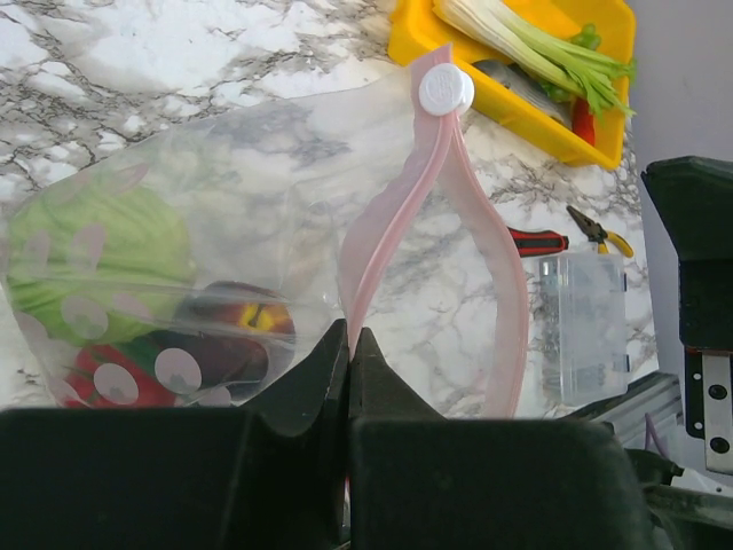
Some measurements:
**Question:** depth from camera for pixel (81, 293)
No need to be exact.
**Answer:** around 31 cm

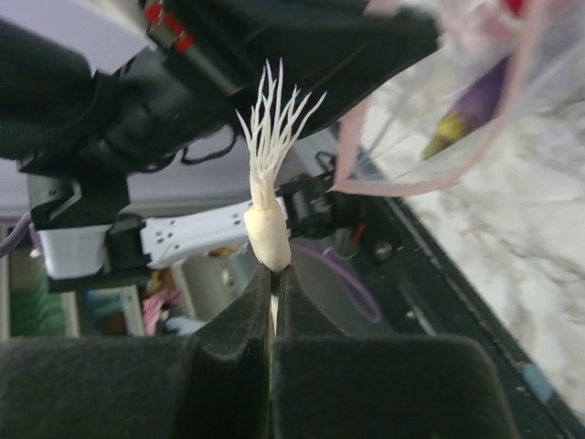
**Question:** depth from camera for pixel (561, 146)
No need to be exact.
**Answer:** around 34 cm

